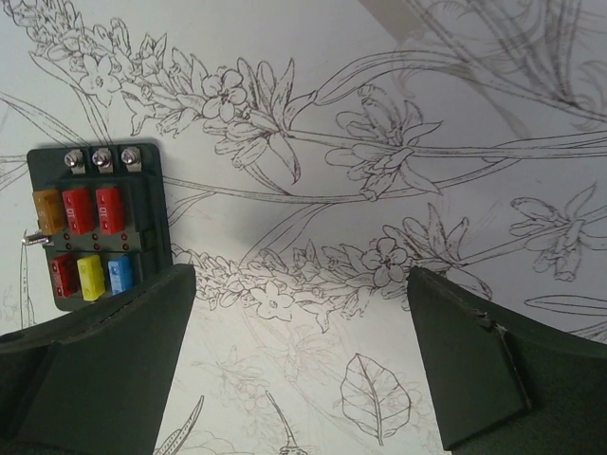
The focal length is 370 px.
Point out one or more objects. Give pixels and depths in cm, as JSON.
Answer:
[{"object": "fuse box", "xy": [94, 227], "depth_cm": 16.4}]

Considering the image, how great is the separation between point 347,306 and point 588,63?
13.2cm

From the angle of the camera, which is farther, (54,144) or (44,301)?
(44,301)

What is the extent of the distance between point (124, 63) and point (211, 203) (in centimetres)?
7.4

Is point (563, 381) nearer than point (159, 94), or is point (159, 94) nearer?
point (563, 381)

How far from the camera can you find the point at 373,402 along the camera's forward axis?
0.18 meters

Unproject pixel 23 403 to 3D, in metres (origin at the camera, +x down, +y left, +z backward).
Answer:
(0.029, 0.046, -0.061)

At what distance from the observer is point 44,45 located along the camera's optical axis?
0.17 metres

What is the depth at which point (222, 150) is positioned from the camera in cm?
16.7

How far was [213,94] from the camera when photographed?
0.533ft

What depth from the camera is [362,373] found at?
0.18m

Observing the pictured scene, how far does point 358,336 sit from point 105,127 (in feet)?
0.51

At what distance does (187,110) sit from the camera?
166 mm

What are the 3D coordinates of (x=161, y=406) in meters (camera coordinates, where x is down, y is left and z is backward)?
(0.056, 0.046, -0.117)

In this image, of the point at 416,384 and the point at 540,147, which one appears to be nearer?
the point at 540,147

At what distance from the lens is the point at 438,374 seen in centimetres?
11.8

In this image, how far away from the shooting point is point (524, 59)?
13.7cm

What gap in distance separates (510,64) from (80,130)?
191 millimetres
